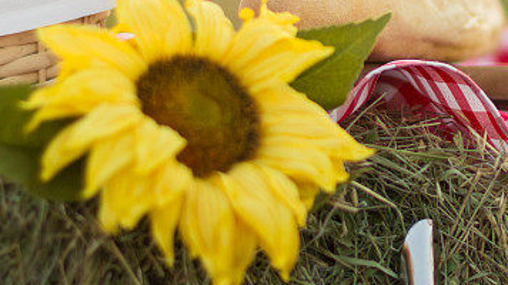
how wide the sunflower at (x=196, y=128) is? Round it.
0.17 meters.
